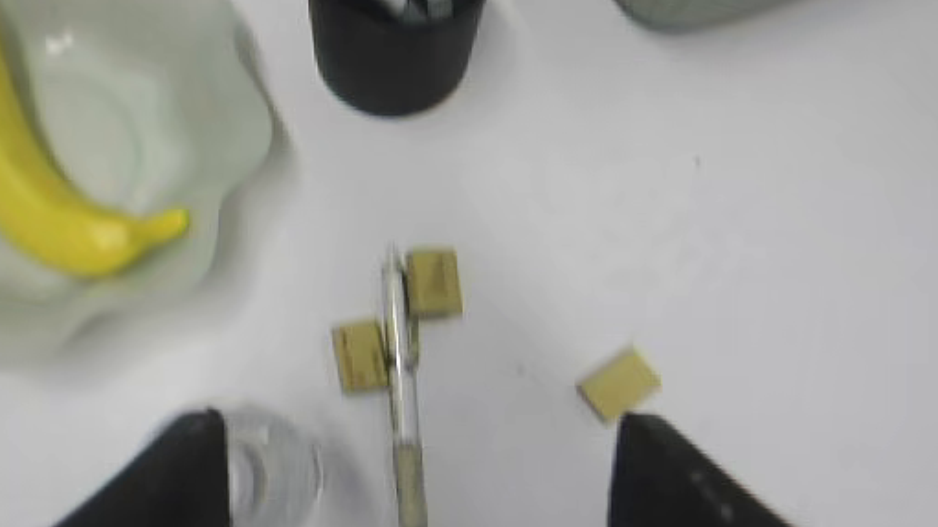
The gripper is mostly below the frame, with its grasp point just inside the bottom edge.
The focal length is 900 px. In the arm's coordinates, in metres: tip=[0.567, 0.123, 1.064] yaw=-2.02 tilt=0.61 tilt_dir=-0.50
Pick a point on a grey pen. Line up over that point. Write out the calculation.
Grey pen: at (395, 322)
Going straight down, the gripper lands at: (380, 466)
Gap right in the picture ~ 0.006 m
Gap up in the picture ~ 0.064 m
Picture right, in the arm's axes = (cos(yaw), sin(yaw)) = (cos(-2.02), sin(-2.02)) = (-0.434, -0.901)
Picture up, in the arm's axes = (-sin(yaw), cos(yaw)) = (0.901, -0.434)
Move = gap right * picture right + gap up * picture up = 0.006 * (-0.434, -0.901) + 0.064 * (0.901, -0.434) = (0.055, -0.033) m
New position = tip + move = (0.567, 0.123) + (0.055, -0.033) = (0.622, 0.090) m
Length of the move = sqrt(0.055**2 + (-0.033)**2) = 0.064 m
Already lined up (within 0.02 m)? 0.064 >= 0.02, so no
